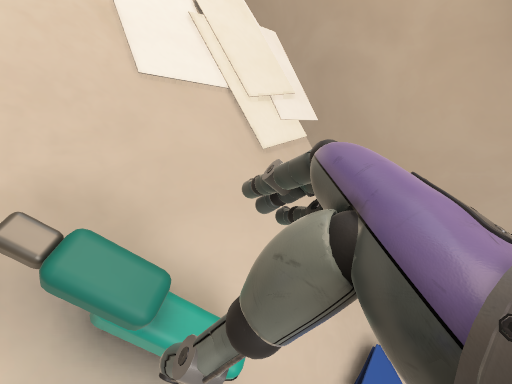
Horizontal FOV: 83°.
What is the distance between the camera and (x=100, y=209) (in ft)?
1.29

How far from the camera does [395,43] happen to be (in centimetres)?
106.2

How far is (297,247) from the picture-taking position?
84 mm

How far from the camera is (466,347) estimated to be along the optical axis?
48mm

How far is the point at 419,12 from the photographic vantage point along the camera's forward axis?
3.267 feet

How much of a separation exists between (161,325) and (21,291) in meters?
0.15

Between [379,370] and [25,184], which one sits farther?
[379,370]

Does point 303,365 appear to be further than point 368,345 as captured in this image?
No

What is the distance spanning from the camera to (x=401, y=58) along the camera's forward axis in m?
1.06

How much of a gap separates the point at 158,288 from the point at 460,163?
1.11 m

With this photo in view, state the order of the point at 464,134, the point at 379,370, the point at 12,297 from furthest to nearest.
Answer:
1. the point at 464,134
2. the point at 379,370
3. the point at 12,297

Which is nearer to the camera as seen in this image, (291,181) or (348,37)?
(291,181)

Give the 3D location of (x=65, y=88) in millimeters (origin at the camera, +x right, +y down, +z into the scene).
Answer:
(-282, -153, 428)

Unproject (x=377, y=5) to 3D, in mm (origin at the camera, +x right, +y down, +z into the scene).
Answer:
(449, -690, 1071)

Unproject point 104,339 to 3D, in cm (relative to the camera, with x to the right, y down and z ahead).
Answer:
(-17.7, 17.2, 33.9)

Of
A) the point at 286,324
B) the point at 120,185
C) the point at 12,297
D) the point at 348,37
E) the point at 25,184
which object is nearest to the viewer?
the point at 286,324

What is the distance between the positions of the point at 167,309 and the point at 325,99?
117.4cm

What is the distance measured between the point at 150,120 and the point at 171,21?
292 millimetres

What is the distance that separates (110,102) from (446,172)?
3.594ft

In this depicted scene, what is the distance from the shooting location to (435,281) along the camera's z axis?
0.06 m

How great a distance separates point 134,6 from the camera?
0.59 meters

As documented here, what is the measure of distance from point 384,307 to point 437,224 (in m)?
0.02

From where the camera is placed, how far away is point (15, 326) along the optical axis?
29.5 cm
